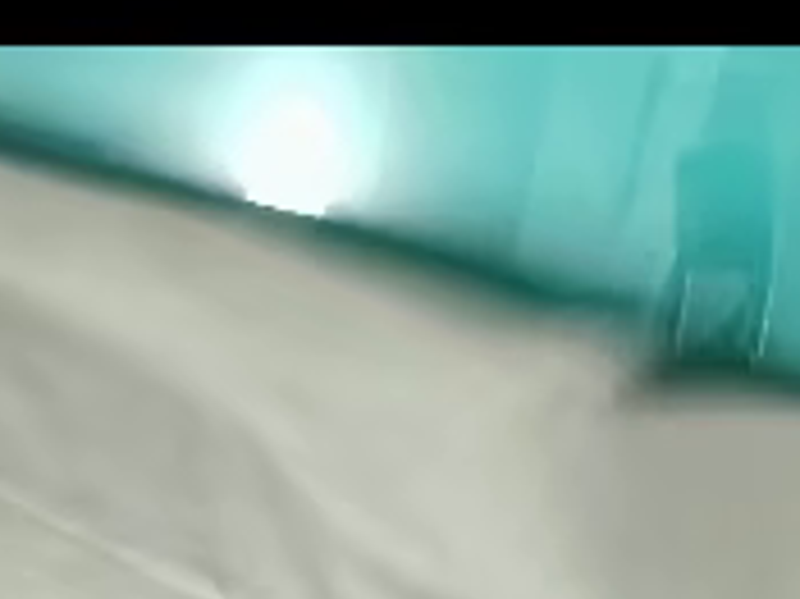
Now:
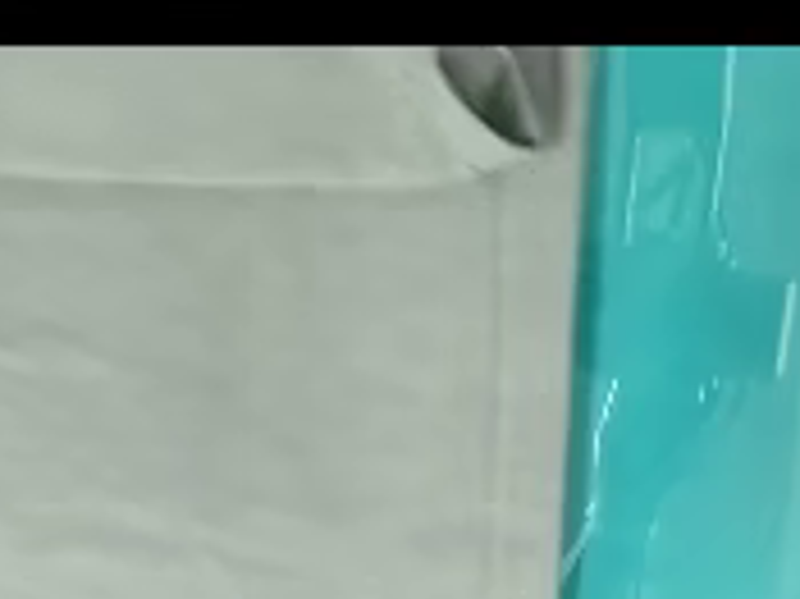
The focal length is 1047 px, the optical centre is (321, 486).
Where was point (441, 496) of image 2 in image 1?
out of view
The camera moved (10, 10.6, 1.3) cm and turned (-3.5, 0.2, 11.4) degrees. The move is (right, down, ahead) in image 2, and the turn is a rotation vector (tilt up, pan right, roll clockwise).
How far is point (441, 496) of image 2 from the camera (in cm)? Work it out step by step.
In image 1: out of view, so can't triangulate
Depth ~ 28.4 cm
